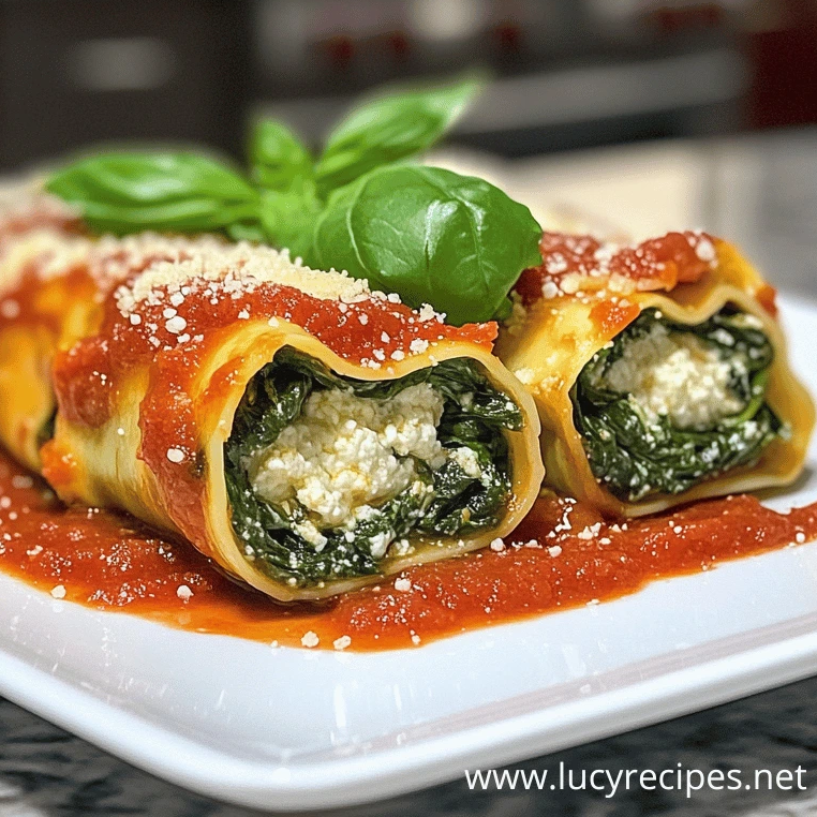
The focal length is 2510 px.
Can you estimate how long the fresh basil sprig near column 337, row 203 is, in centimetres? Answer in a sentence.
The true length of the fresh basil sprig near column 337, row 203, not its pixel size, is 8.3 cm.
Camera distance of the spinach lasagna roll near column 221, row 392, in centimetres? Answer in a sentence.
The spinach lasagna roll near column 221, row 392 is at a depth of 37.7 cm.
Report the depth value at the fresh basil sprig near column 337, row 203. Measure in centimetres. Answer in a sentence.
From the lens, the fresh basil sprig near column 337, row 203 is about 40.9 cm away.
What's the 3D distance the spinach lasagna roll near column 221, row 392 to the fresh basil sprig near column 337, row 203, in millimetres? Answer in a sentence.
The fresh basil sprig near column 337, row 203 lies at a distance from the spinach lasagna roll near column 221, row 392 of about 46 mm.
